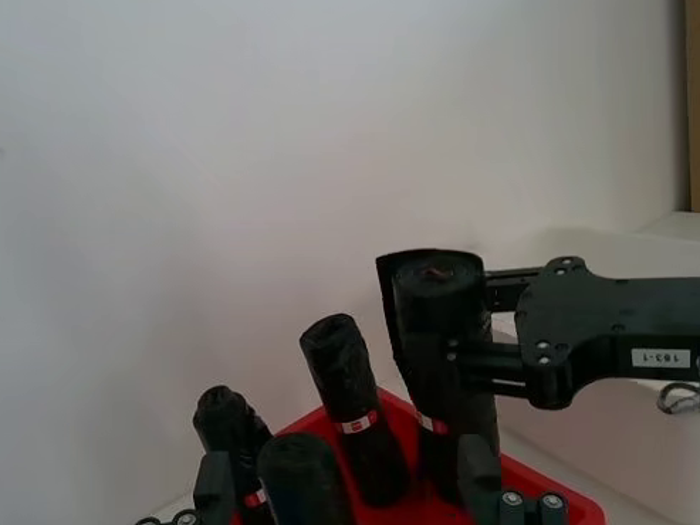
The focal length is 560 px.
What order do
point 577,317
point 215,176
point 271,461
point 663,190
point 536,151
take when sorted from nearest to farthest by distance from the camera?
point 577,317 → point 271,461 → point 215,176 → point 536,151 → point 663,190

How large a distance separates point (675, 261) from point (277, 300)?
367 millimetres

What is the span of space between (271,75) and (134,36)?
0.123 m

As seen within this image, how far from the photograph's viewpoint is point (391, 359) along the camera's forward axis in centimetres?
64.4

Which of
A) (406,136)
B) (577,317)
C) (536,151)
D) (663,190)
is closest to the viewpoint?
(577,317)

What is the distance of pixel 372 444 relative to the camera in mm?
426

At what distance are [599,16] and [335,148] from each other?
0.426 m

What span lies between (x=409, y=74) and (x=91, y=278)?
1.228 ft

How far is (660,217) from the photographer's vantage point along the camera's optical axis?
2.900 feet

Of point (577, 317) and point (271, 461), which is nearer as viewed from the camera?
point (577, 317)

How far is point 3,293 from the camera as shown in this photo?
425 millimetres

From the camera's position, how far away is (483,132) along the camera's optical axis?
66.1cm

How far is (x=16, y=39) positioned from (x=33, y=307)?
205mm

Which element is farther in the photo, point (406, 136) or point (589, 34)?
point (589, 34)

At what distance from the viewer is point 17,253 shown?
1.396ft

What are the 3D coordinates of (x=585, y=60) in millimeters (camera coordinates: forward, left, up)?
(734, -300, 258)

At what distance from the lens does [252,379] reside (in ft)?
1.818

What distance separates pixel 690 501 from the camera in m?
0.359

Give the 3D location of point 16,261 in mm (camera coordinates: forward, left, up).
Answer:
(426, 263, 1)

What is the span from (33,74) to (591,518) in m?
0.484

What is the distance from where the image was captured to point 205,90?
48.4 centimetres

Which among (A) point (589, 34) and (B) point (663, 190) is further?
(B) point (663, 190)

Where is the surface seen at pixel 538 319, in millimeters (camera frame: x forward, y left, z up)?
(258, -85, -26)
